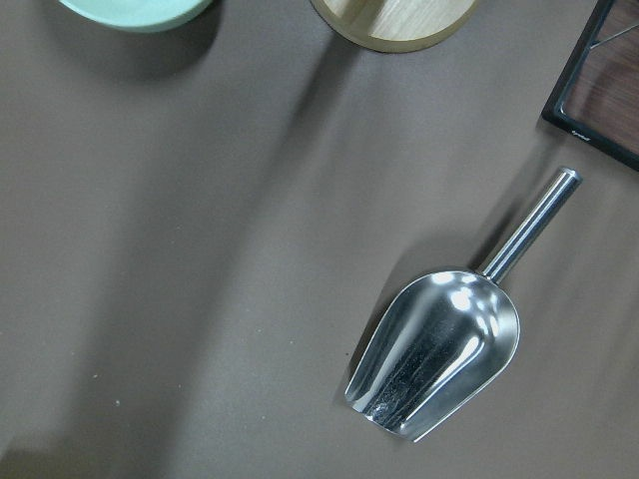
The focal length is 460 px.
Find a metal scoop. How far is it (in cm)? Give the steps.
Location: (446, 334)
Edge pixels: (448, 269), (514, 349)
Span in the image = √((514 - 448)² + (349 - 269)²) = 104 px
Physical span ≈ 7.8 cm
Depth = focal length × physical span / span in the image = 460 × 7.8 / 104 = 34.5 cm
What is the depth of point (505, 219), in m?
0.374
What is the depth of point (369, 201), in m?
0.365
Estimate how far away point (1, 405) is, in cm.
35.4
